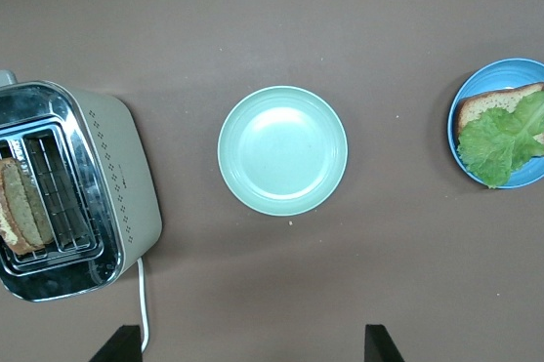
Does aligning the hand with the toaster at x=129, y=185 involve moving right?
nope

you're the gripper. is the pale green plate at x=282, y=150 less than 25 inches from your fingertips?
yep

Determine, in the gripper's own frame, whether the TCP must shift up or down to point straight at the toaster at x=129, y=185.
up

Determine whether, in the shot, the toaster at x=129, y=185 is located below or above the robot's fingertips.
above

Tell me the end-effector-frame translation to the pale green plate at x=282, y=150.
16 millimetres right, 85 millimetres up, 438 millimetres forward

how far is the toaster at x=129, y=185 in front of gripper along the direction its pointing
339 millimetres

